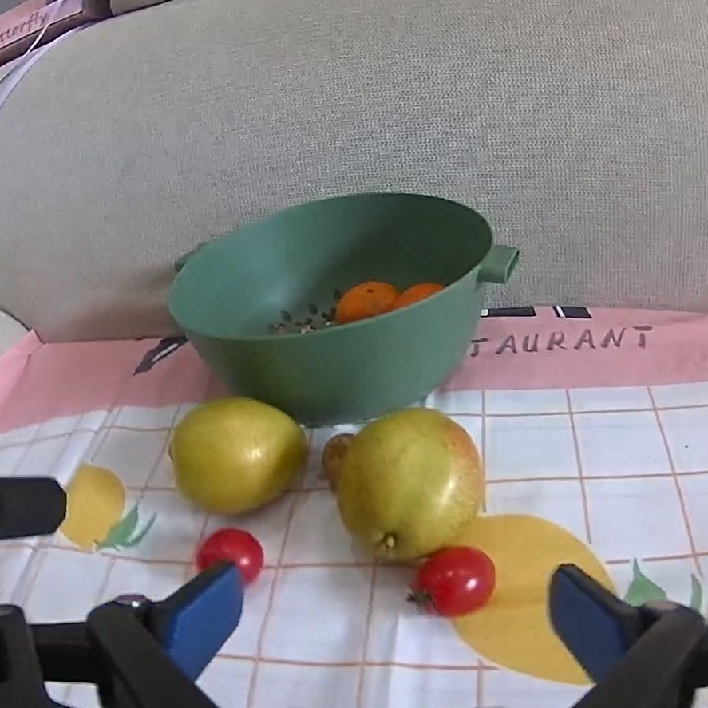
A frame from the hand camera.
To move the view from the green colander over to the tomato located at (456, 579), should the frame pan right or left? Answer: right
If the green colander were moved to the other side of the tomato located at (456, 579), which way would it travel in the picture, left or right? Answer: right
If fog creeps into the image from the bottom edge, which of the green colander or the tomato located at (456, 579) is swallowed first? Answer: the tomato
